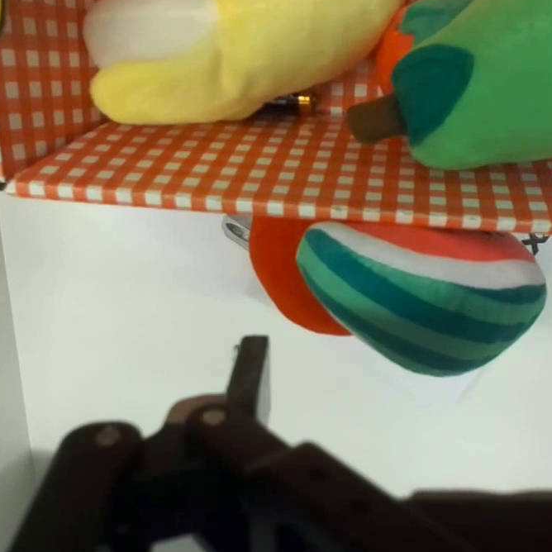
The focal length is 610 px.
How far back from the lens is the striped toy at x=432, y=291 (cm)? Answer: 18.5 centimeters
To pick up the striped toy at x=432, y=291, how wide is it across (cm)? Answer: 4.7 centimeters
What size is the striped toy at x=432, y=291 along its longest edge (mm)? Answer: 76 millimeters
